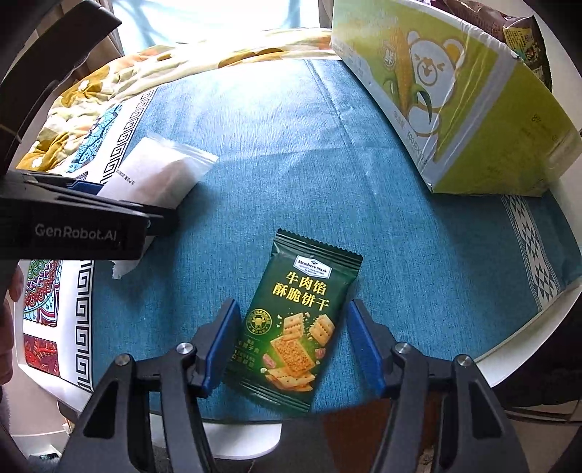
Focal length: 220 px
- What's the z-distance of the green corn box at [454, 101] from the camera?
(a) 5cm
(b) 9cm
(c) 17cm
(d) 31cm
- b
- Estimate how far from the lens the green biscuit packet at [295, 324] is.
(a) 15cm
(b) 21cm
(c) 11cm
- c
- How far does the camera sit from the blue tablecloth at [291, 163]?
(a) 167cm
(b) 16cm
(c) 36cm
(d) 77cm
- b
